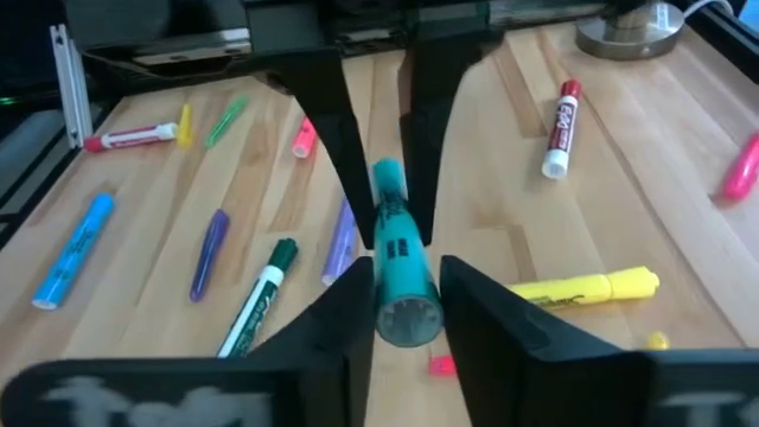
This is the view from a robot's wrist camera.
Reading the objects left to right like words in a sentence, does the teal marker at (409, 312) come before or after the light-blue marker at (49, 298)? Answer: After.
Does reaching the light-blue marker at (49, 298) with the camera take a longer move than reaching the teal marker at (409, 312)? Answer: Yes.
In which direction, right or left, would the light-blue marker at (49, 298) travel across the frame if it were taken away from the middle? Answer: Left.
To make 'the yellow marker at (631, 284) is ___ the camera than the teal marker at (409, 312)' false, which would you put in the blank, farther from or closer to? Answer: Closer to.
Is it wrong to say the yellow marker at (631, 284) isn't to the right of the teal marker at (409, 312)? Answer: Yes.
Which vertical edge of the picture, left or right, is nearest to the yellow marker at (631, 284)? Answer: Right.
